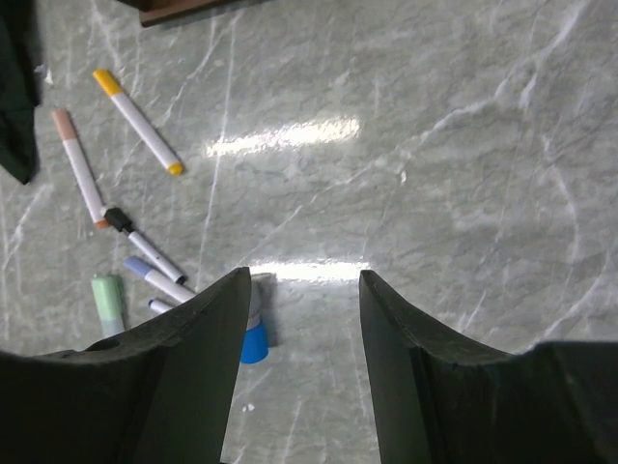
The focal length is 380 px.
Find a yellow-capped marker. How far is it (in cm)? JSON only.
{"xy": [103, 77], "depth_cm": 34.3}
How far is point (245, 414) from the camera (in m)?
0.374
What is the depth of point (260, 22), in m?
0.289
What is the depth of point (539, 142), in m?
0.239
